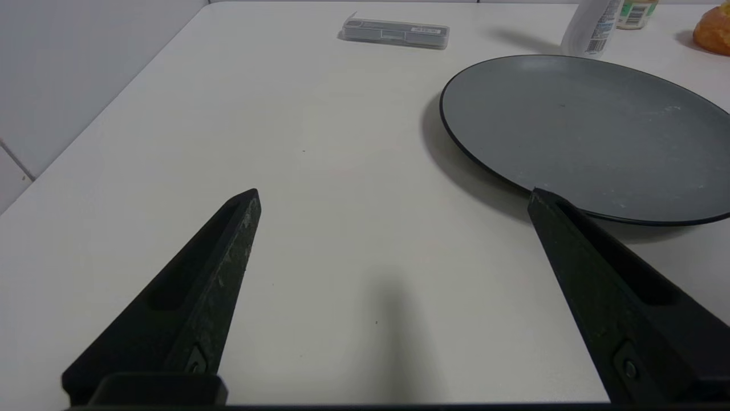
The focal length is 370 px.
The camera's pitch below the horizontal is 46 degrees.
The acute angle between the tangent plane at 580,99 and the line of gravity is 88 degrees.
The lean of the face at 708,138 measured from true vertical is 69 degrees.
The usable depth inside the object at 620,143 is 1.7 cm.
